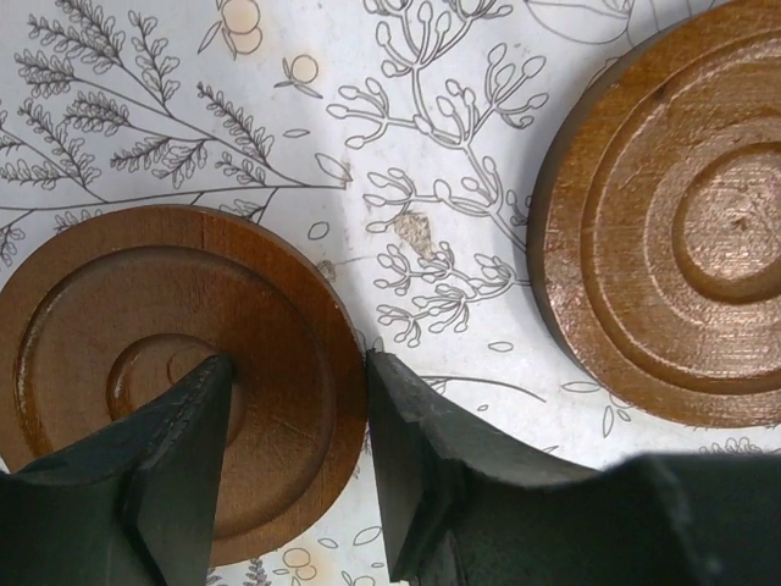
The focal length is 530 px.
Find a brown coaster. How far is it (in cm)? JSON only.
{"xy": [164, 286], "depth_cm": 14.0}
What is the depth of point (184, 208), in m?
0.135
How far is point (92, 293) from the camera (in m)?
0.142
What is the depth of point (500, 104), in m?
0.134
